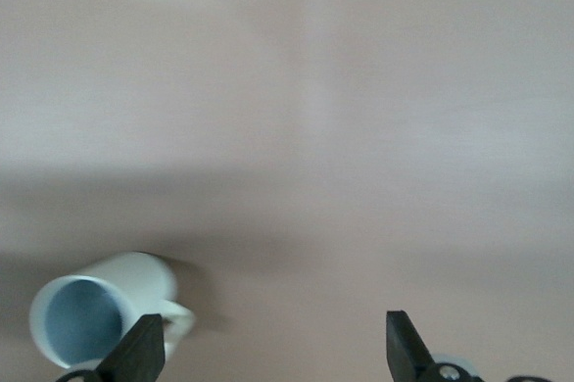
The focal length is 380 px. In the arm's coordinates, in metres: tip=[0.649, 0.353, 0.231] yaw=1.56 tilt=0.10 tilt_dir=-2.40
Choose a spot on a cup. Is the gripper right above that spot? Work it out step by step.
Cup: at (85, 310)
Spot straight below the gripper: (304, 228)
Gap right in the image ≈ -0.197 m
Gap up in the image ≈ -0.064 m
Image right, in the arm's axes = (cos(yaw), sin(yaw)) = (cos(1.56), sin(1.56)) = (0.011, 1.000)
Image up, in the arm's axes = (-sin(yaw), cos(yaw)) = (-1.000, 0.011)
Move = gap right × image right + gap up × image up = -0.197 × (0.011, 1.000) + (-0.064) × (-1.000, 0.011) = (0.062, -0.198) m
New position = tip + move = (0.649, 0.353) + (0.062, -0.198) = (0.711, 0.155) m
Distance to move = √(0.062² + (-0.198)²) = 0.207 m
Lined up (within 0.02 m)? 0.207 ≥ 0.02, so no
